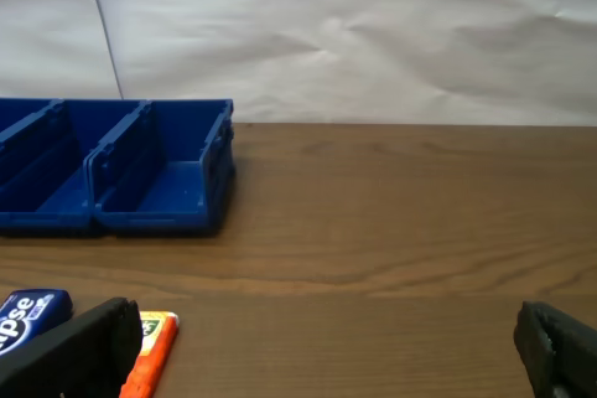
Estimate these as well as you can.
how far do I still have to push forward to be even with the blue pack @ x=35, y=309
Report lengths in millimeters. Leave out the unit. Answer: 121
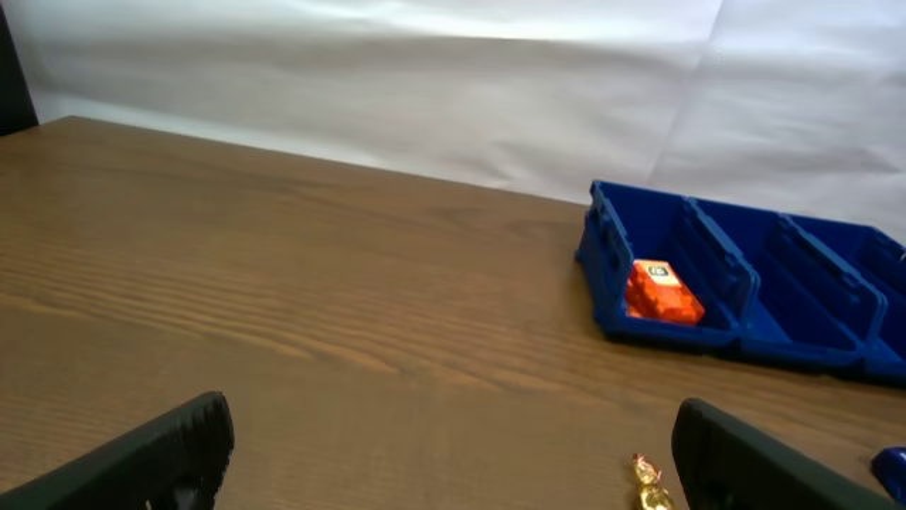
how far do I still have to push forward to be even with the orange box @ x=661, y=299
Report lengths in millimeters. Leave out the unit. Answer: 255
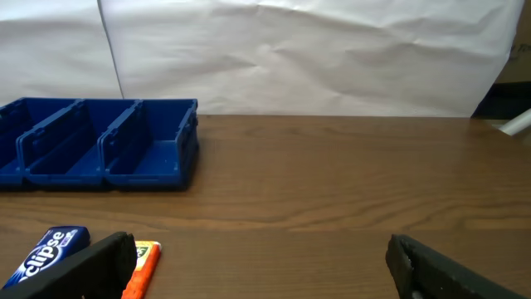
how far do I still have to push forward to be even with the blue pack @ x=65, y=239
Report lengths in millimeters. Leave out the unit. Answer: 121
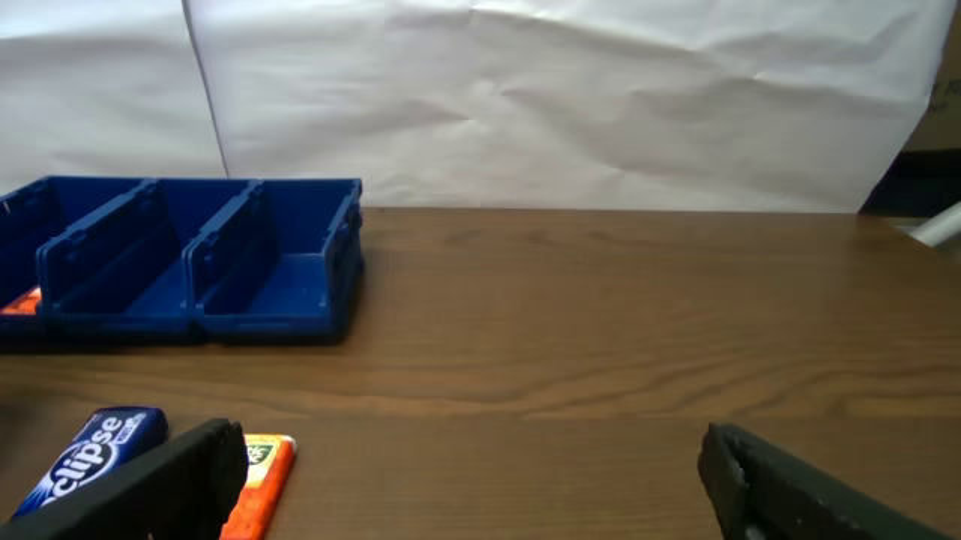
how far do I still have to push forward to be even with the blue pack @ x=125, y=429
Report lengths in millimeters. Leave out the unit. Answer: 123
